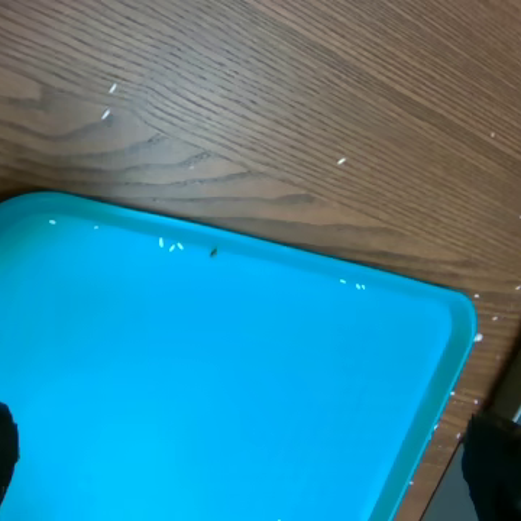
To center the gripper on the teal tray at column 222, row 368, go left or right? Left
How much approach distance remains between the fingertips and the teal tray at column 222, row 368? 20.3 centimetres
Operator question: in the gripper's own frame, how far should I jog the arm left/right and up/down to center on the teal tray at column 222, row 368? 1.5 centimetres to the left; 14.8 centimetres down
